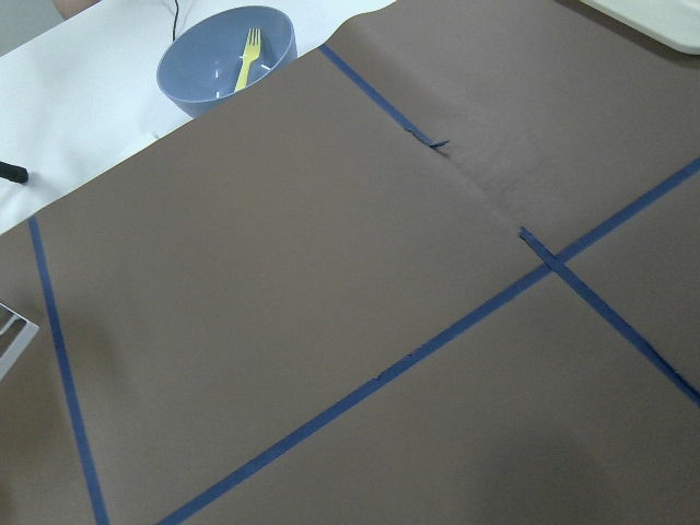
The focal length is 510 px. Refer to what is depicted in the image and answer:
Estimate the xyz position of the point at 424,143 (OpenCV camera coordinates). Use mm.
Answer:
(71, -117, 488)

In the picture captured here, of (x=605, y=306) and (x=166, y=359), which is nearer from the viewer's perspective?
(x=605, y=306)

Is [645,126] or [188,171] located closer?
[645,126]

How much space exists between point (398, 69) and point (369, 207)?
0.540 ft

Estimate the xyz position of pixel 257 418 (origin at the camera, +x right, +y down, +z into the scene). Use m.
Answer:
(-0.080, 0.131, 0.437)

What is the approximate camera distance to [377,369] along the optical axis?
1.369ft

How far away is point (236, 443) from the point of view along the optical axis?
0.434m

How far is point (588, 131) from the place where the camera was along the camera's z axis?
0.436 metres

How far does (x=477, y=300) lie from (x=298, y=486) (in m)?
0.206

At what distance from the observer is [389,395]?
1.330 feet

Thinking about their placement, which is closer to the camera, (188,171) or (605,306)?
(605,306)

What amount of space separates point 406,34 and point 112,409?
0.489 m

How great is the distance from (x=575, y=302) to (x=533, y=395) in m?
0.078

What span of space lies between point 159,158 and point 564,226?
45.7cm

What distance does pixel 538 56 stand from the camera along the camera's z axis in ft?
1.587

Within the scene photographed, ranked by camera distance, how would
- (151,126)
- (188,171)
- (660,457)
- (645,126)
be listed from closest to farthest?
(660,457) → (645,126) → (188,171) → (151,126)

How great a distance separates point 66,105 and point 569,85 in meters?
0.848

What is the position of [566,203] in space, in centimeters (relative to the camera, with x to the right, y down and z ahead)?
(17.7, -5.1, 41.8)

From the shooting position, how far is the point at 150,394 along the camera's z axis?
48.0 cm

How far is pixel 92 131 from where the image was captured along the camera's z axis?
0.849m

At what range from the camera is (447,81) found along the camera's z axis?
508 millimetres

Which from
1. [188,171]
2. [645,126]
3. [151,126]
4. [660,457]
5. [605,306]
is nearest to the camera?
[660,457]

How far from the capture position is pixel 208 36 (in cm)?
73.1
